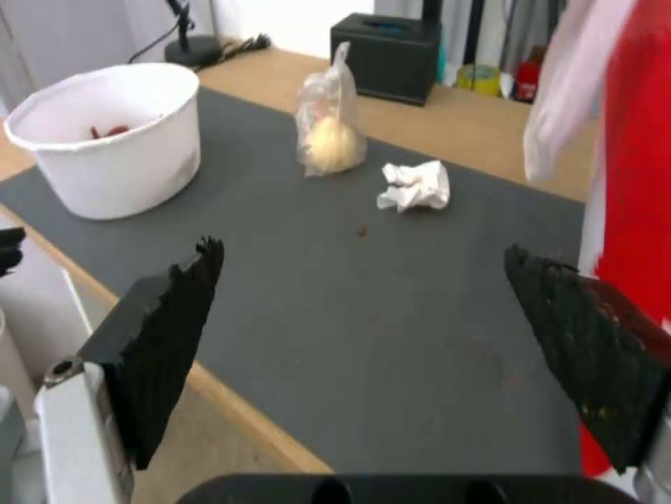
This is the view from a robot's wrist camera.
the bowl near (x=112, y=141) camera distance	38cm
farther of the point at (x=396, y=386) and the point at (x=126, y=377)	The point at (x=396, y=386)
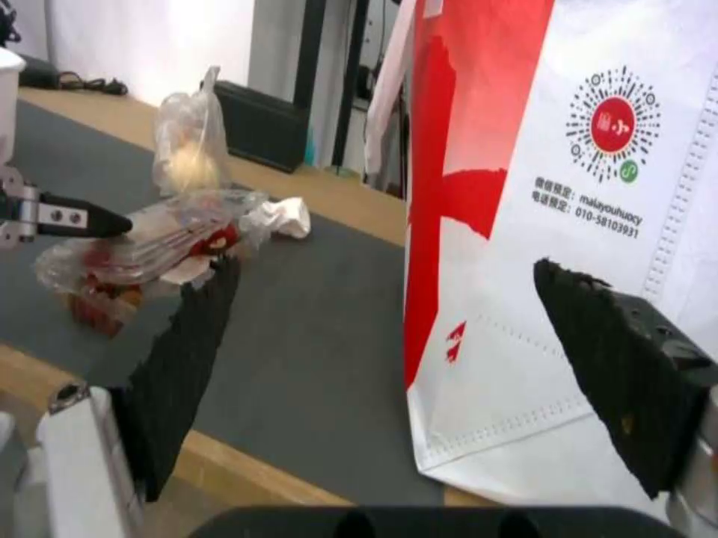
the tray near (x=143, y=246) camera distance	30cm
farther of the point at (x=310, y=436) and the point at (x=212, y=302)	The point at (x=310, y=436)
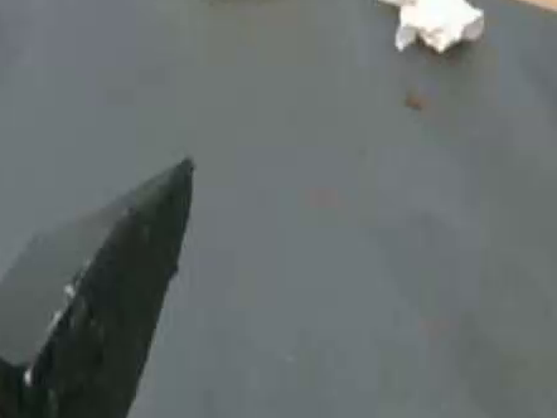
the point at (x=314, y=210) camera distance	27cm
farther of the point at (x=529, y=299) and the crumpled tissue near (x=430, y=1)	The crumpled tissue near (x=430, y=1)
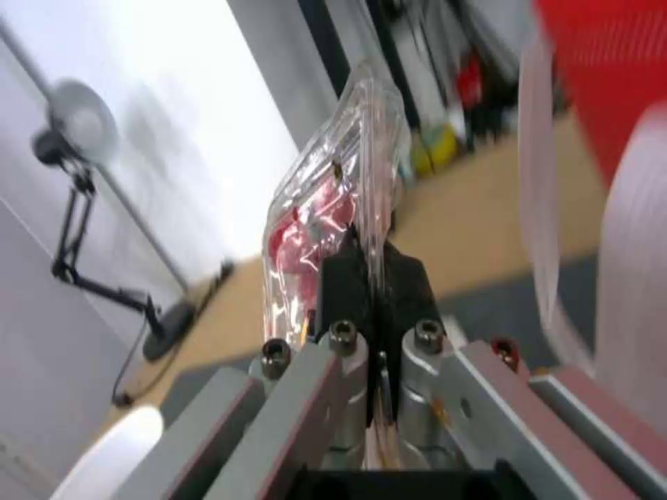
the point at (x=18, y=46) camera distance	76cm
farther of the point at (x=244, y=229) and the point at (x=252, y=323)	The point at (x=244, y=229)
